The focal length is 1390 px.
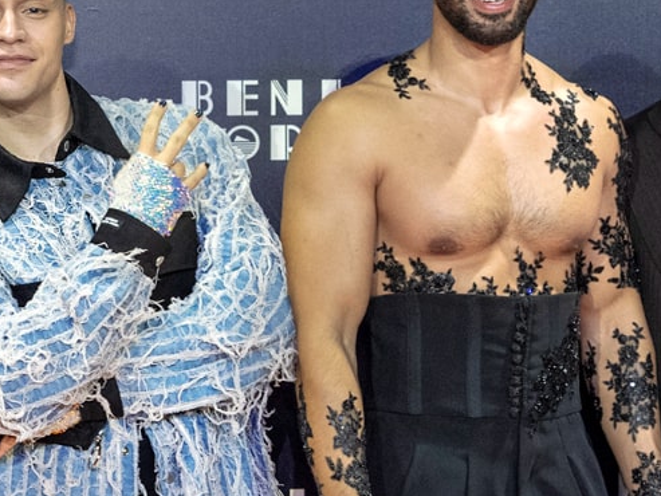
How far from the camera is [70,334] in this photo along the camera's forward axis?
2.25 metres

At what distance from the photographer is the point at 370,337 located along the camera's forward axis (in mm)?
2601

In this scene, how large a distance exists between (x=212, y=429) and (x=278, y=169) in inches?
37.6

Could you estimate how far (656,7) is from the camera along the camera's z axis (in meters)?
3.28

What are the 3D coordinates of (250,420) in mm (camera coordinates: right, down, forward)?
(-150, 321, 2580)

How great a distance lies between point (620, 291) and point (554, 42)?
32.0 inches

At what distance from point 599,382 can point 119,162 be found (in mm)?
1017

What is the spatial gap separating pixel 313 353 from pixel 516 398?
38 centimetres

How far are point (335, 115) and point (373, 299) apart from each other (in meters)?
0.34

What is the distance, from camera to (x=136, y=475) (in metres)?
2.42

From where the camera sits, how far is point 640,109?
3.32 meters

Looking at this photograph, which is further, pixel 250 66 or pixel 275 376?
pixel 250 66

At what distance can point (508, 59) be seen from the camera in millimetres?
2619

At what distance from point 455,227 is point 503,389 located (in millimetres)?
309

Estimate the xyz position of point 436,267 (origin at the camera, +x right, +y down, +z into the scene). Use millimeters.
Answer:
(193, 35, 2546)

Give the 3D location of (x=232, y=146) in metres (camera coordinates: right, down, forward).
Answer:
(-0.19, -0.19, 2.66)

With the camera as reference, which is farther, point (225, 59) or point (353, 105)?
point (225, 59)

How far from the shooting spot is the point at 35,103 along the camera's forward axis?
8.20 ft

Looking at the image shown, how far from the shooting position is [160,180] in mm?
2342

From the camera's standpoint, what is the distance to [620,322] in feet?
8.85
